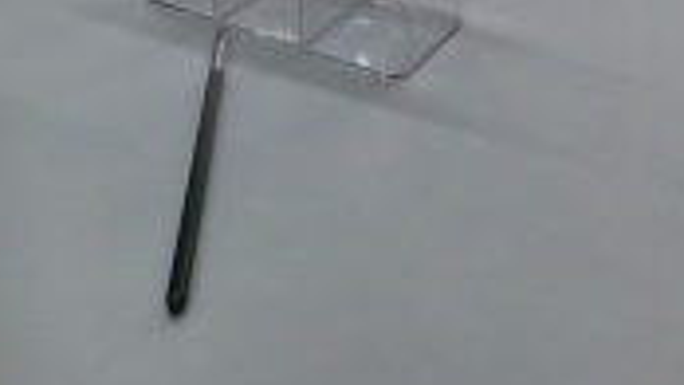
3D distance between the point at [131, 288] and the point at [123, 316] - 1.0 cm
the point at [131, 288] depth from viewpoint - 23.1 cm
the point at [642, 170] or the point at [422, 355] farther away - The point at [642, 170]
